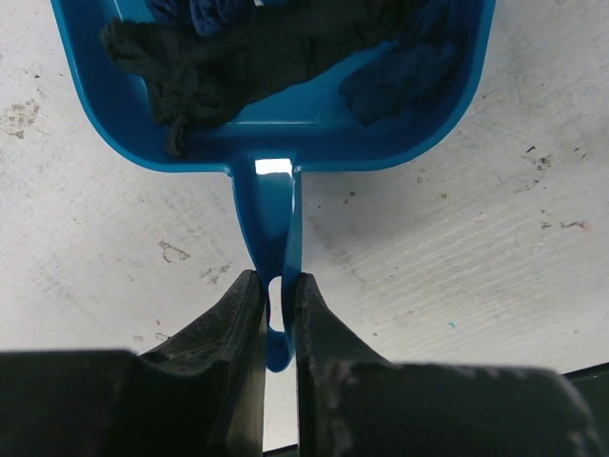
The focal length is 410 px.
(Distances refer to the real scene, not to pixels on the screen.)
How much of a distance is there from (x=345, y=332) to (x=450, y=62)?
77 millimetres

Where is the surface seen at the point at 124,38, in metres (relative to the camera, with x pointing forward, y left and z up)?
(0.119, 0.053, 0.055)

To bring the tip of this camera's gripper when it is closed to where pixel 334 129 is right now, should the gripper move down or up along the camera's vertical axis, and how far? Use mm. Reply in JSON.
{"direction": "up", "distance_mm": 51}

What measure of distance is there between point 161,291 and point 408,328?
0.389 feet

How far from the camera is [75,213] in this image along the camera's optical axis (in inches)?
7.06

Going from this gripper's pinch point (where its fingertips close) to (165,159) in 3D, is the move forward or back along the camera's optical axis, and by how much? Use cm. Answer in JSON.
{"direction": "back", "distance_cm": 1.9}

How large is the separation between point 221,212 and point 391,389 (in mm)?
143

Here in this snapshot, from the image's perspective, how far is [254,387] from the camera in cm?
8.5

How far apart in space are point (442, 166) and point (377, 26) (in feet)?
0.174

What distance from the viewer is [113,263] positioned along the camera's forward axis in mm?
192

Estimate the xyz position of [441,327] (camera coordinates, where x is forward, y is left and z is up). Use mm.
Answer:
(186, -61, -45)

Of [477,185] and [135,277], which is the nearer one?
[477,185]

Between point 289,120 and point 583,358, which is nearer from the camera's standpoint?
point 289,120

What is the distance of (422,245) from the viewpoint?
16.4cm

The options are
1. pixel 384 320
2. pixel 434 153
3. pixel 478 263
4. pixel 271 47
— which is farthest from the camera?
pixel 384 320

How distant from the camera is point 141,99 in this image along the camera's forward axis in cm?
13.9

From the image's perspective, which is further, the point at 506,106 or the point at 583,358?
the point at 583,358

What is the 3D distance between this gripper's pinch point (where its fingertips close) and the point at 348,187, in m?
0.043

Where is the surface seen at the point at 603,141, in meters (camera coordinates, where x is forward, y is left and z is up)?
(0.134, -0.096, 0.028)

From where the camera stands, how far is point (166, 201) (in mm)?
169

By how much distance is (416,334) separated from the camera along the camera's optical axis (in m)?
0.190

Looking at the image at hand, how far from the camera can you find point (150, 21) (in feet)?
0.430

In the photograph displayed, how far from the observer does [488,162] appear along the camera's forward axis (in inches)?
5.61

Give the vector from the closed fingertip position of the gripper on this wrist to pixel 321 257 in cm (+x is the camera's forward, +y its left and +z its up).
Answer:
(2.5, -1.6, 0.7)

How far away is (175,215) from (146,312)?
6.6 cm

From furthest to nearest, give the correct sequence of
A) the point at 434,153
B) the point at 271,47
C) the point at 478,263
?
the point at 478,263 > the point at 434,153 > the point at 271,47

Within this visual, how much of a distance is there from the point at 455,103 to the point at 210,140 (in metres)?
0.077
